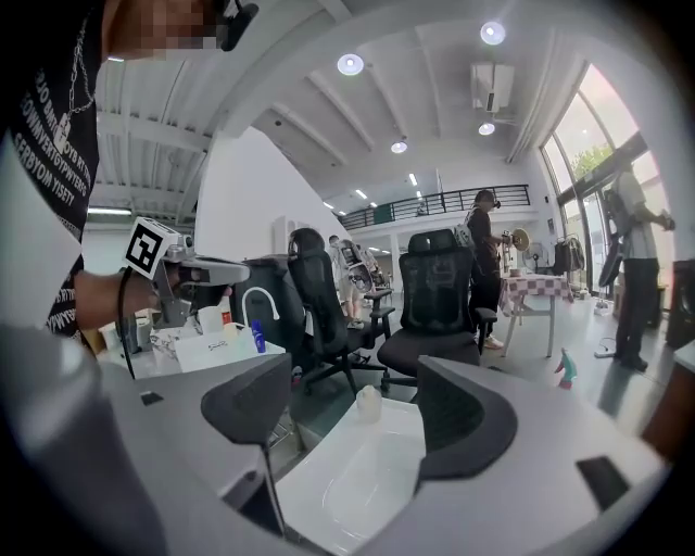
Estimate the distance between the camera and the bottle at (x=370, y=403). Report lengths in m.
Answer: 0.37
